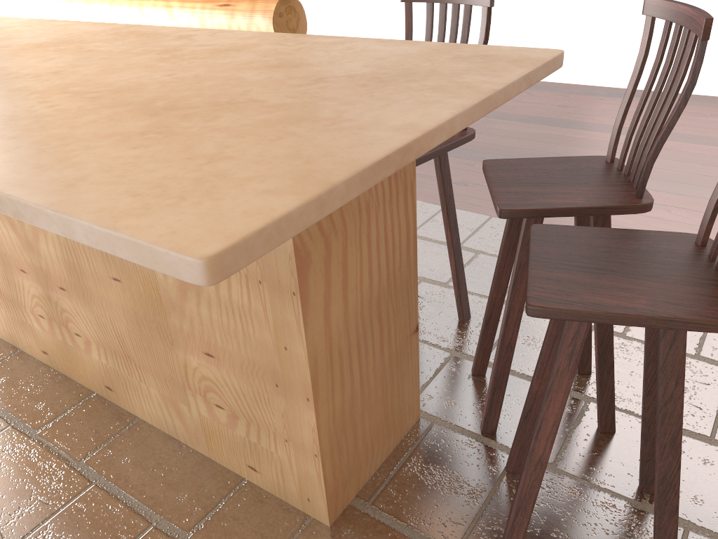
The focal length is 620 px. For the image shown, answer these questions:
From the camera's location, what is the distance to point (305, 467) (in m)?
1.78

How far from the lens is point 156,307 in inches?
73.2

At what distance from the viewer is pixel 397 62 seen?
1508mm

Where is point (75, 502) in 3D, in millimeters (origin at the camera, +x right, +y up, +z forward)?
(-908, -746, 1990)

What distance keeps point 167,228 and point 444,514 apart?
1436mm

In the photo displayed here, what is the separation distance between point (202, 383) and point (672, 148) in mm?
3821

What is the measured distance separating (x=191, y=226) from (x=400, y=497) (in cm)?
143

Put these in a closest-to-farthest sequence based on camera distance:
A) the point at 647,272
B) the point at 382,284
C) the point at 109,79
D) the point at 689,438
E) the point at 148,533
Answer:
the point at 647,272 → the point at 109,79 → the point at 382,284 → the point at 148,533 → the point at 689,438

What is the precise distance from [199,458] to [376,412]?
26.0 inches

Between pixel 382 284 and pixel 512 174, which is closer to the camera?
pixel 382 284

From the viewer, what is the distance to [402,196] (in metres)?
1.73

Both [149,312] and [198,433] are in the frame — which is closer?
[149,312]

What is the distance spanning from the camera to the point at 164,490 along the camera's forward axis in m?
2.01

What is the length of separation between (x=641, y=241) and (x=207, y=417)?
1377 millimetres

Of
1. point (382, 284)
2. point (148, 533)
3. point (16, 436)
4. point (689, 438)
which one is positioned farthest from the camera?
point (16, 436)

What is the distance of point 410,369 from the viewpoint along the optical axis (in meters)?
2.05

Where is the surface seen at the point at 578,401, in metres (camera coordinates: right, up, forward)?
(0.79, -0.48, 2.25)

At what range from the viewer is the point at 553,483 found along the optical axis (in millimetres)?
1937

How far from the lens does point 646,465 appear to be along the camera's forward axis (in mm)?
1821

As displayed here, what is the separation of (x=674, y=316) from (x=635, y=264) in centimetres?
21

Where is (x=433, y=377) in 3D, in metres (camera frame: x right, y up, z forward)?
(0.29, -0.42, 2.41)

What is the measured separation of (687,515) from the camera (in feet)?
5.94

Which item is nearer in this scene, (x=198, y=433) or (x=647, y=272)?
(x=647, y=272)
